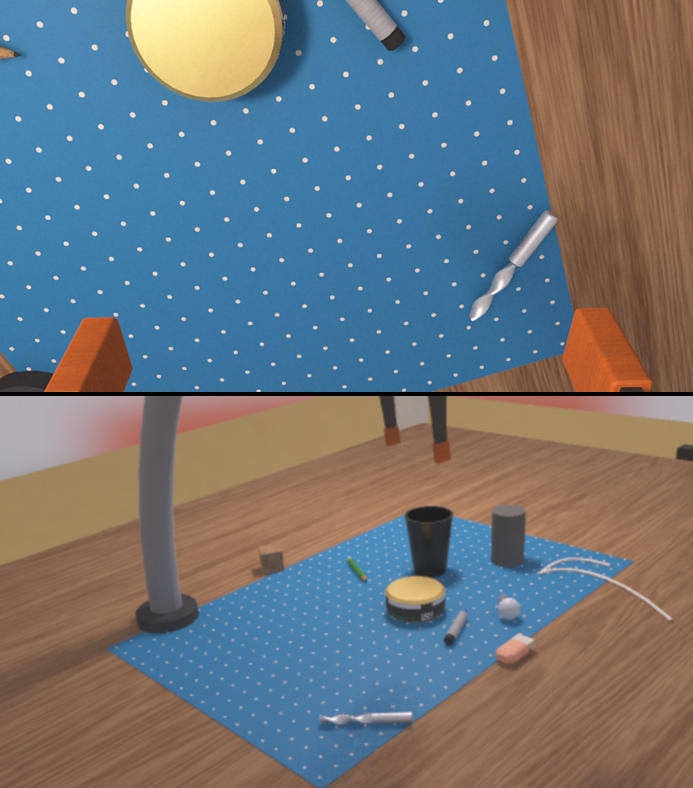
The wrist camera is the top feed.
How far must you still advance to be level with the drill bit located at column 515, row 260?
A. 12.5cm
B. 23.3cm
B
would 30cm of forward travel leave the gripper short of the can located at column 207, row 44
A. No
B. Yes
A
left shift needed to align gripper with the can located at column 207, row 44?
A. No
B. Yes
B
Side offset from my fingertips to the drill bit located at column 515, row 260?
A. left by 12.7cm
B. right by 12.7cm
B
